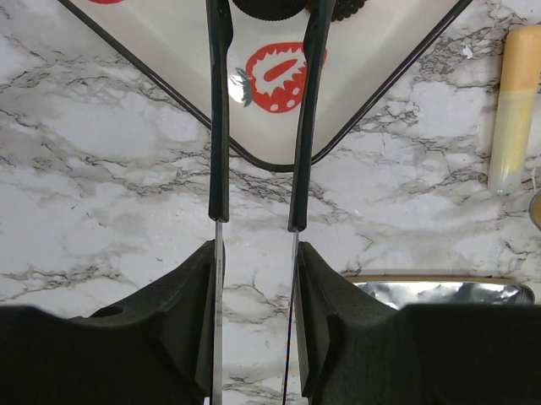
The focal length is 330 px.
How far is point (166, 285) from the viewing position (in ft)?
0.301

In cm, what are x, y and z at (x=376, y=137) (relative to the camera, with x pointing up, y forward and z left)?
(5.3, 25.4, -7.9)

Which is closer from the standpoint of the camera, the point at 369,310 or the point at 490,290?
the point at 369,310

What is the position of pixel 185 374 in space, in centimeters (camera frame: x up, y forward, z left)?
(-4.2, 8.2, 2.2)

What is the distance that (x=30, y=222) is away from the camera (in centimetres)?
26.9

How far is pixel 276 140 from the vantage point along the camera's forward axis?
0.247m

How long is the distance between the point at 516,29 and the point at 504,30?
1.3cm

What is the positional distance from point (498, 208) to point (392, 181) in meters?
0.097

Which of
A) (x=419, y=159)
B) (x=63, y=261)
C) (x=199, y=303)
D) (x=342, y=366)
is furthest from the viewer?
(x=63, y=261)

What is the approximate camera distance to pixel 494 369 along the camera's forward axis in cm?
3.0

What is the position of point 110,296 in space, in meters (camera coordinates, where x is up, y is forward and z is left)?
(-0.081, 0.294, 0.146)

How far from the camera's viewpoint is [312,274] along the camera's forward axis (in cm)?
10.1

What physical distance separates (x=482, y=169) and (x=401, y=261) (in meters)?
0.100

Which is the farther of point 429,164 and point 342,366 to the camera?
point 429,164

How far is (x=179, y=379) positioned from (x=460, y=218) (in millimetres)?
271

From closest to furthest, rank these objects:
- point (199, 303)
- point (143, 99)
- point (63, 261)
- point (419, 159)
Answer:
point (199, 303)
point (143, 99)
point (419, 159)
point (63, 261)

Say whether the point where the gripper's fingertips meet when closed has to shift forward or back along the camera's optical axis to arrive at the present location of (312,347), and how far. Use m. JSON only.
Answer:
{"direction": "back", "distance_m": 0.066}

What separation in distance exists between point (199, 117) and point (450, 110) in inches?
7.35

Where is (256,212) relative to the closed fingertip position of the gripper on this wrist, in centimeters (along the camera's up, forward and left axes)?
(1.4, 12.2, 0.7)

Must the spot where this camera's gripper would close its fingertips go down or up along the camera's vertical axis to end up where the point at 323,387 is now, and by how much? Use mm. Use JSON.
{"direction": "down", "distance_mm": 21}

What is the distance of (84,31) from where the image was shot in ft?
0.737

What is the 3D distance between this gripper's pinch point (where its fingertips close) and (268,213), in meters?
0.124

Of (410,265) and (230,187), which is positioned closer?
(230,187)

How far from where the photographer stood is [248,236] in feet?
0.914

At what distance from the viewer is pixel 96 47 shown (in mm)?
228

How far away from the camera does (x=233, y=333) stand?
1.021 ft

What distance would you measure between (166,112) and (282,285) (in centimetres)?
17.3
